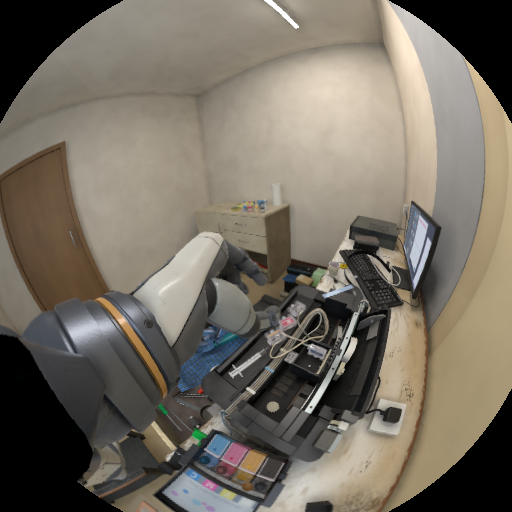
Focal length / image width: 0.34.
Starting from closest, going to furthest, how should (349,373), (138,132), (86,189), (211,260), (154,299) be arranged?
1. (154,299)
2. (211,260)
3. (349,373)
4. (86,189)
5. (138,132)

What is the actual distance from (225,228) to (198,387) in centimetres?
163.3

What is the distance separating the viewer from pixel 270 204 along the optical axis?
1.885m

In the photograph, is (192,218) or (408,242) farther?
(192,218)

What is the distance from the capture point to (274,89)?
123.6cm

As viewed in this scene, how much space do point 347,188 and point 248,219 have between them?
100.1 cm

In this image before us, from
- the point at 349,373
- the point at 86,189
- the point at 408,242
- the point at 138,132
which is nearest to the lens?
the point at 349,373

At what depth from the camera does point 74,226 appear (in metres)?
1.083

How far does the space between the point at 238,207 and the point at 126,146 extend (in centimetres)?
158.8

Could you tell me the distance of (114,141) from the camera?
1188 mm

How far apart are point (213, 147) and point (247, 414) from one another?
268.8 centimetres

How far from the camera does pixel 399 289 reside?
555 mm

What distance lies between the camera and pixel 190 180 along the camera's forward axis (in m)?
2.202

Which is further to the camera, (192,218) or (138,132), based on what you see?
(192,218)

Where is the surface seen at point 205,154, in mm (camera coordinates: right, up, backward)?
(-764, 1535, -2242)

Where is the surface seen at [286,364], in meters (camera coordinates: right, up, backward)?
(0.078, -0.276, -0.378)

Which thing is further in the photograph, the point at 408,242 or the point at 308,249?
the point at 308,249

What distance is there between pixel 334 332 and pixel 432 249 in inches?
16.05

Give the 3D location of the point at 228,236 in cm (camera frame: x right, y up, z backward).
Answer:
(-30.8, 21.8, -191.8)

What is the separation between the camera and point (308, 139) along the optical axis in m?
1.373

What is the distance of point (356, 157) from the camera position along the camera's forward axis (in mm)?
1195

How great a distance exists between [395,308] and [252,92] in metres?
2.335

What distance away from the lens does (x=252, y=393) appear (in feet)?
0.907
